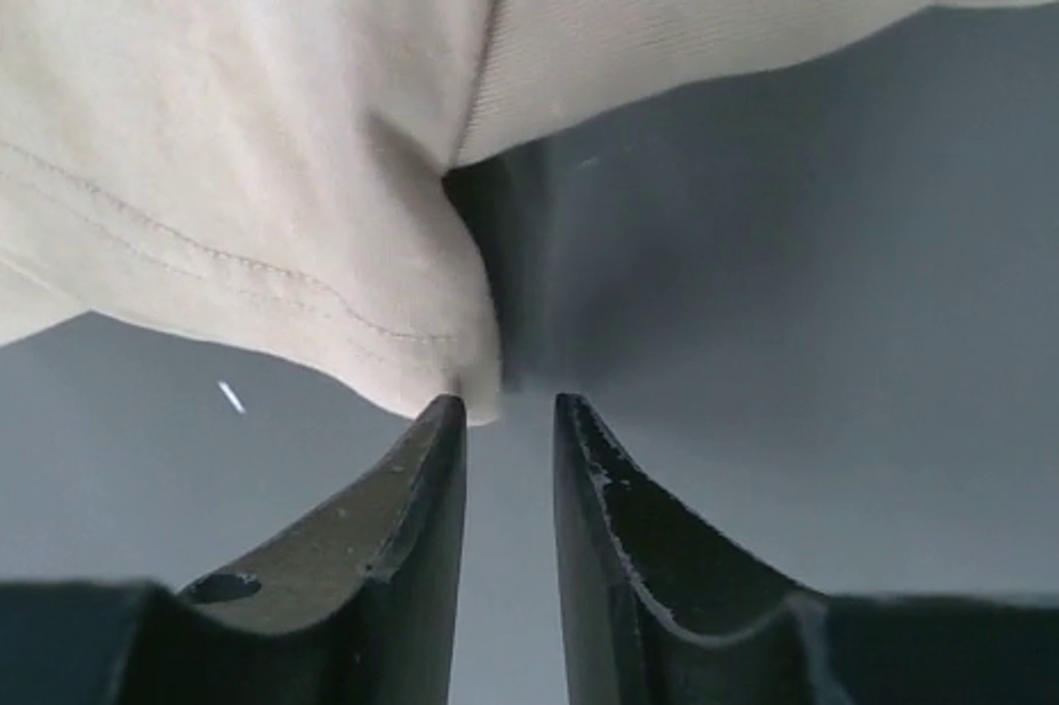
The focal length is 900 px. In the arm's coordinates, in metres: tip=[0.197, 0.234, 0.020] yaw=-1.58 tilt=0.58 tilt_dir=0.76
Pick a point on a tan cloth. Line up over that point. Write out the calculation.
Tan cloth: at (168, 8)
Spot straight below the gripper: (530, 384)
Error right in the image ≈ -0.057 m
Error up in the image ≈ 0.060 m
Image right, in the arm's axes = (cos(yaw), sin(yaw)) = (cos(-1.58), sin(-1.58)) = (-0.009, -1.000)
Image up, in the arm's axes = (-sin(yaw), cos(yaw)) = (1.000, -0.009)
Move = error right × image right + error up × image up = -0.057 × (-0.009, -1.000) + 0.060 × (1.000, -0.009) = (0.061, 0.056) m
New position = tip + move = (0.197, 0.234) + (0.061, 0.056) = (0.258, 0.290) m
Distance to move = √(0.061² + 0.056²) = 0.083 m
Lined up to begin with (within 0.02 m)? 0.083 ≥ 0.02, so no
